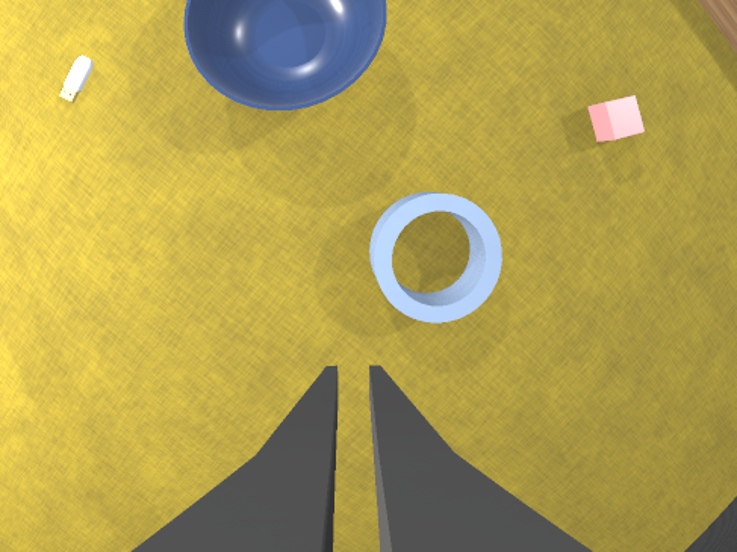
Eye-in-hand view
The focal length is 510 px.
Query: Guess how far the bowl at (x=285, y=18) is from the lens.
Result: about 390mm
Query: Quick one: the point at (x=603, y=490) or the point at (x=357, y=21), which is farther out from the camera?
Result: the point at (x=603, y=490)
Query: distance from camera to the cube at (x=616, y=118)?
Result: about 395mm
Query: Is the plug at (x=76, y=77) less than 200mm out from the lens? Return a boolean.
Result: false
